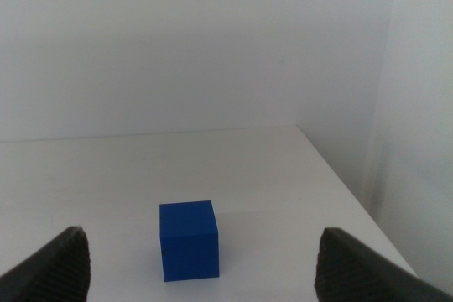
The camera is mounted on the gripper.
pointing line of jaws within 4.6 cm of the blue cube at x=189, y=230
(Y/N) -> N
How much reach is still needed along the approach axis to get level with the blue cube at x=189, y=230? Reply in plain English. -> About 17.7 cm along the axis.
